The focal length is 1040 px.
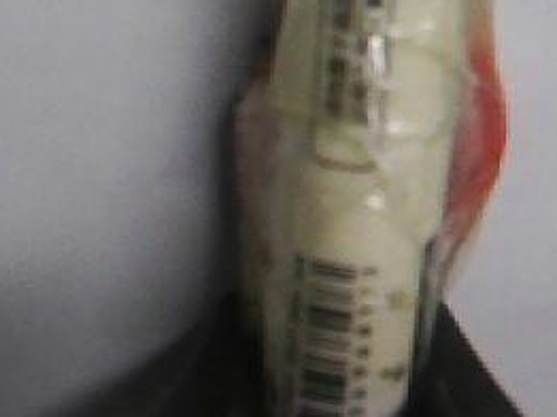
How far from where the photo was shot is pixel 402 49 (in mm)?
84

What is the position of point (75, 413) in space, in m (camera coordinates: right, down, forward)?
(-0.022, 0.022, 0.119)

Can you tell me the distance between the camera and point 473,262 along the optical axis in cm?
12.3

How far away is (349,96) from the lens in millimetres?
86

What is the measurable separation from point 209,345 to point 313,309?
0.52 inches

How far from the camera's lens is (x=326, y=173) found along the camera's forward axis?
8.9 cm

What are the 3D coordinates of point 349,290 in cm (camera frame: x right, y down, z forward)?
(0.6, 0.7, 9.1)

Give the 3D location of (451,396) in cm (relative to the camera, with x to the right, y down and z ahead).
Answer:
(1.5, 1.6, 9.3)

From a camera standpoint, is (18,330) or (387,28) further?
(18,330)

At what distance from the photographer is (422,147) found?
0.088 m

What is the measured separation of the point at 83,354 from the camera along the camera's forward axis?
4.56 inches

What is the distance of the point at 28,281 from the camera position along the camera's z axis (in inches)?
4.41

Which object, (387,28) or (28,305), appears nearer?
(387,28)

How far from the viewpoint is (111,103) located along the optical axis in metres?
0.104

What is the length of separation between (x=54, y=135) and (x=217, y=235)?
0.020 meters

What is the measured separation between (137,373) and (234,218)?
20 millimetres

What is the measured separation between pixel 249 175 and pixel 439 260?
0.019 meters

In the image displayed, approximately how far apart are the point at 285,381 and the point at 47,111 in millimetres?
35

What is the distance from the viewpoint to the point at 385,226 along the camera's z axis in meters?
0.090
